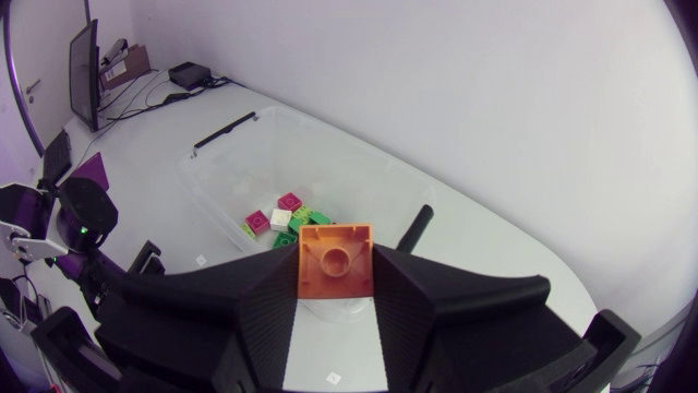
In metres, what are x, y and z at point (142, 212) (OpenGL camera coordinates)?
(-0.421, -0.061, -0.406)

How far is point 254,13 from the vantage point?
58.9 centimetres

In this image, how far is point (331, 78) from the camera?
23.18 inches

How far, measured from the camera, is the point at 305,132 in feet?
1.162

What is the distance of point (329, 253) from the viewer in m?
0.102

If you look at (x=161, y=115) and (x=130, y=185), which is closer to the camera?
(x=130, y=185)

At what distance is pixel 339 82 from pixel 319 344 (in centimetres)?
55.7

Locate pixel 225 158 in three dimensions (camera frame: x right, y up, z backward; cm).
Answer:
(-16.5, 3.6, -33.1)

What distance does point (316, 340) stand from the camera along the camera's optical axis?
299 mm

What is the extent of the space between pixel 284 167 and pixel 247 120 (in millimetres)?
113

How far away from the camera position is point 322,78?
0.603m

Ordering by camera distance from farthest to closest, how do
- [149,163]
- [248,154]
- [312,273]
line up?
[149,163], [248,154], [312,273]

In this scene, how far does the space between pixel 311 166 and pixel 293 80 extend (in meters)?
0.403

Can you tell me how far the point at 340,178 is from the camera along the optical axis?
1.166 ft

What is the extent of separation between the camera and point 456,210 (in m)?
0.487

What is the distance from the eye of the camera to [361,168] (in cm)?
32.5

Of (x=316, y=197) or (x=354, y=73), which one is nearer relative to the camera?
(x=316, y=197)

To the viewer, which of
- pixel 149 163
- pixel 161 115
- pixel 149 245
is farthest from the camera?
pixel 161 115

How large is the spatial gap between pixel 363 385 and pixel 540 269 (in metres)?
0.435

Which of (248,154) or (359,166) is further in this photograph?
(248,154)

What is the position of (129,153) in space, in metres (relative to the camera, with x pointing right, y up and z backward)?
(-0.612, 0.089, -0.528)

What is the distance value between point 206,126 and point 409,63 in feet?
1.834

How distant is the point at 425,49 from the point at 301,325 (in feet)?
1.726
